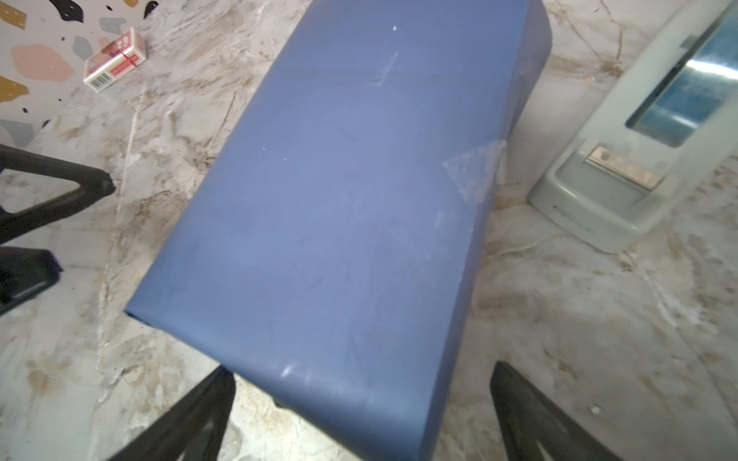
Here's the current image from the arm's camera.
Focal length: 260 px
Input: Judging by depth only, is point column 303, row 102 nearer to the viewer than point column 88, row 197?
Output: yes
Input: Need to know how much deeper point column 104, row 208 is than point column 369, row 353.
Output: 0.199 metres
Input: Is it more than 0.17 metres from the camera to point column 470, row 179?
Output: no
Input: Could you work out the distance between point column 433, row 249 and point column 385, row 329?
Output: 0.027 metres
